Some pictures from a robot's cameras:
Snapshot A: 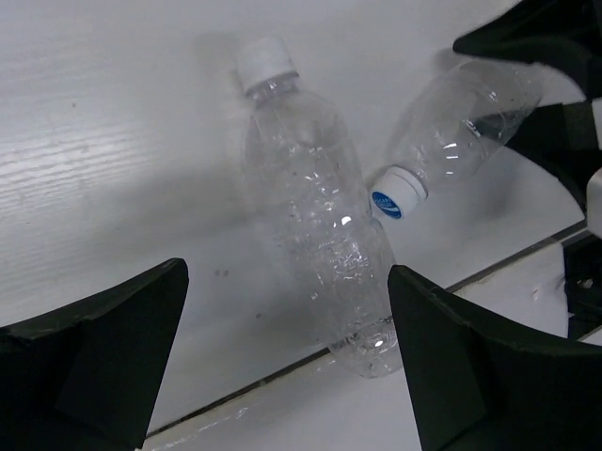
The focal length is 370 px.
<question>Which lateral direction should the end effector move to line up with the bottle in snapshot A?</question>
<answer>Right</answer>
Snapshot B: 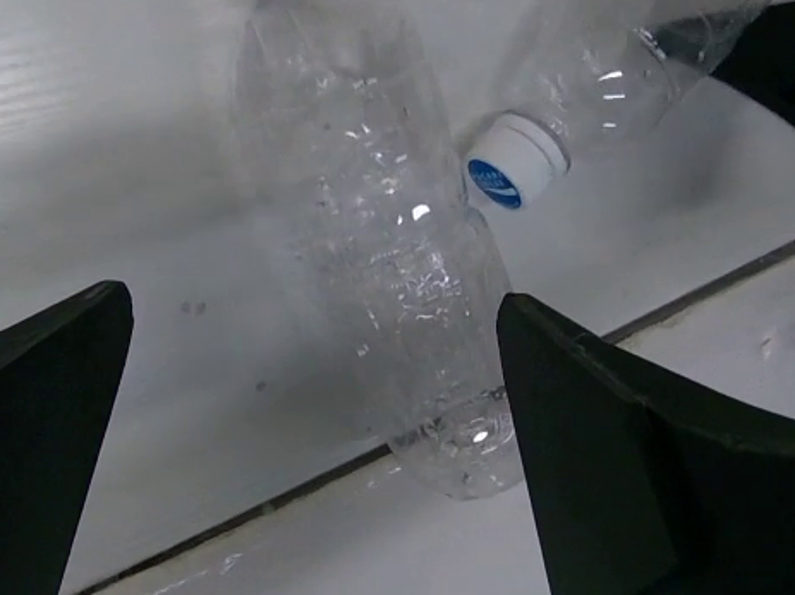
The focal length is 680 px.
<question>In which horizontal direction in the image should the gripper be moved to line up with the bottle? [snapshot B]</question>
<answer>Right</answer>
